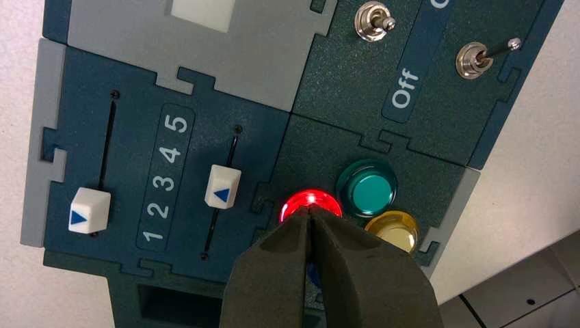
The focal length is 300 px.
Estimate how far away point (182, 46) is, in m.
0.129
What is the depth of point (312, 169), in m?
0.151
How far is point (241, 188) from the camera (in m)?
0.150
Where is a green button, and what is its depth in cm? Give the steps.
Location: (373, 190)
Edges: (357, 207), (386, 181)
Size in the image = sqrt((386 - 357)**2 + (207 - 181)**2) = 39 px
True size ~ 2.0 cm
Distance from the camera = focal length * true size / size in the image = 300 * 2.0 / 39 = 15.4 cm
